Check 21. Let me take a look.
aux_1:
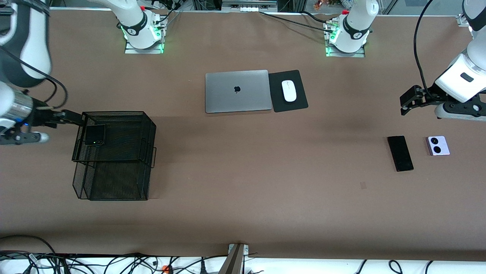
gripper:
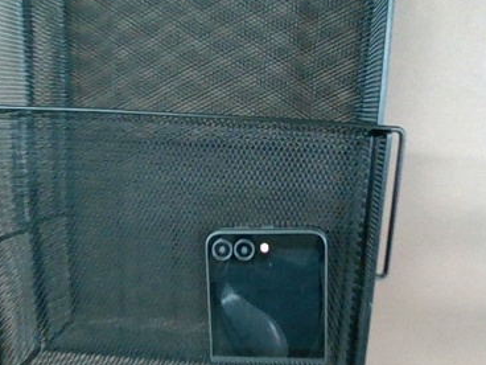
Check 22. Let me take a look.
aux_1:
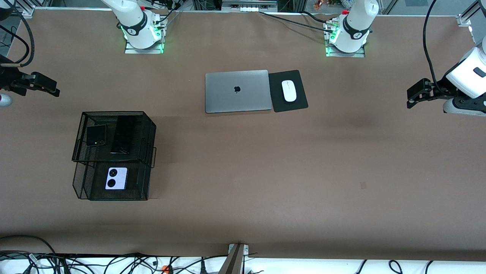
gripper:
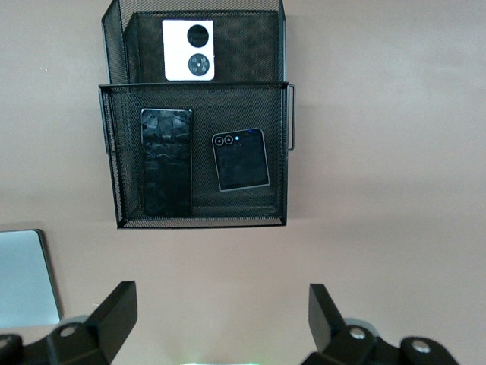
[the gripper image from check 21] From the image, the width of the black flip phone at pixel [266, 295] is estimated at 71mm.
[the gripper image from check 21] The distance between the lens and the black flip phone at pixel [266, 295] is 305mm.
